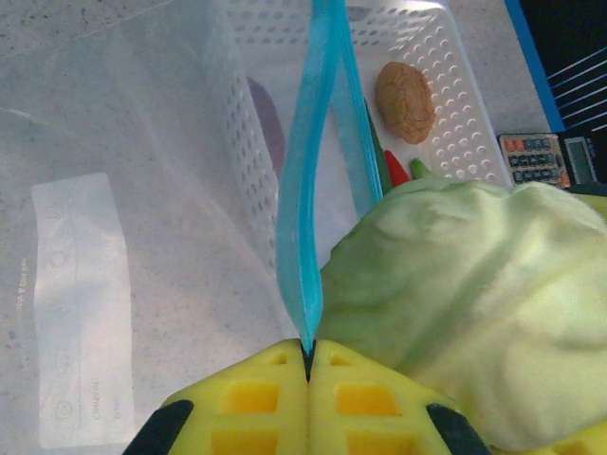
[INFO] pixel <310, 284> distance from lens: 3.6 inches
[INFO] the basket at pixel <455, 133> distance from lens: 15.5 inches
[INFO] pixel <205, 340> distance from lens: 11.0 inches
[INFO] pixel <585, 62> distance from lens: 22.8 inches
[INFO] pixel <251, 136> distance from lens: 10.2 inches
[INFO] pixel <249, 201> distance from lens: 11.7 inches
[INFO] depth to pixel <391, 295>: 3.7 inches
